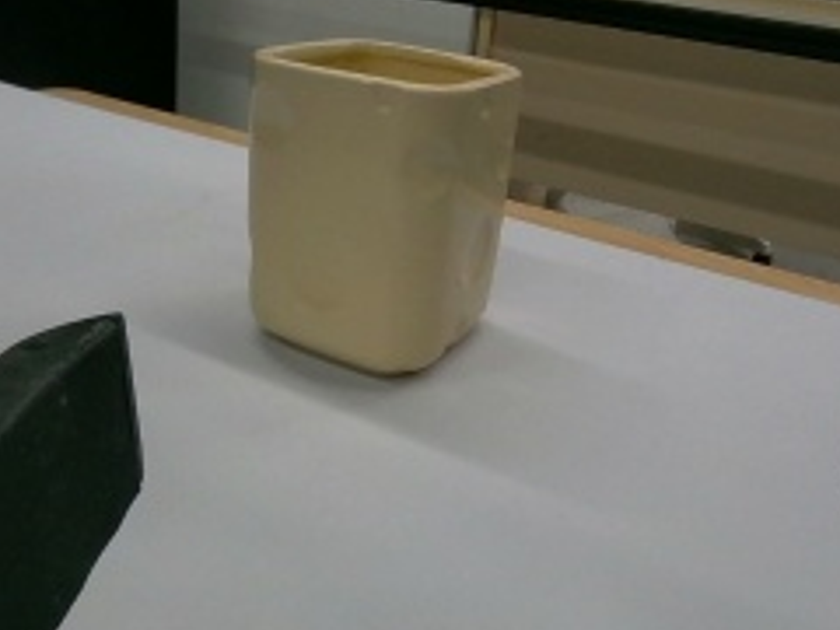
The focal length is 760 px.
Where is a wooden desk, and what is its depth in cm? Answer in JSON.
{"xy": [810, 103], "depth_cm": 129.0}
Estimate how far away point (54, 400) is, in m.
0.073
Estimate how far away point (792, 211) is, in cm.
136.8
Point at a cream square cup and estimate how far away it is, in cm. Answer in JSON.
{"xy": [379, 225], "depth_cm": 25.5}
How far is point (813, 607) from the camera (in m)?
0.205
